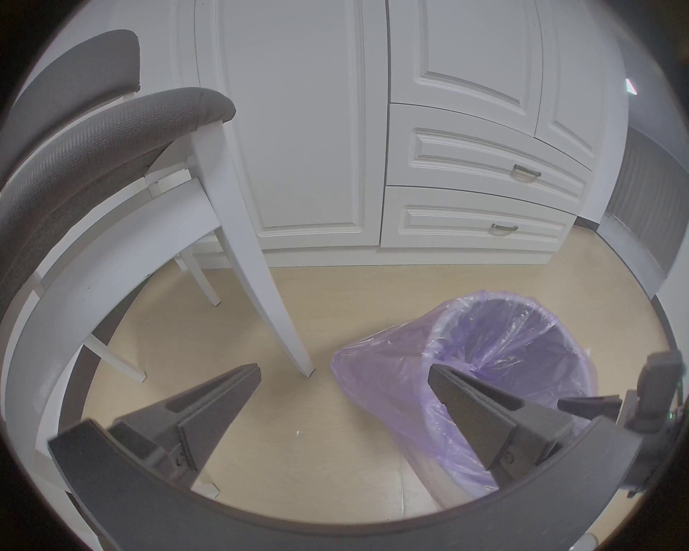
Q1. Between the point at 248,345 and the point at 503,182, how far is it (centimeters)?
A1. About 78.2 cm apart.

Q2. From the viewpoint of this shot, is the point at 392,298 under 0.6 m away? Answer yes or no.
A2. yes

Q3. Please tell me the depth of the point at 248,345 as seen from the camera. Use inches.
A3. Approximately 16.2 in.

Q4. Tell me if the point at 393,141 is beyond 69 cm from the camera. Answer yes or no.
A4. no

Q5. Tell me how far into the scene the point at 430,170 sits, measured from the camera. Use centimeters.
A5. About 37.5 cm.

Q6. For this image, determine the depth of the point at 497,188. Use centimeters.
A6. Maybe 38.2 cm.

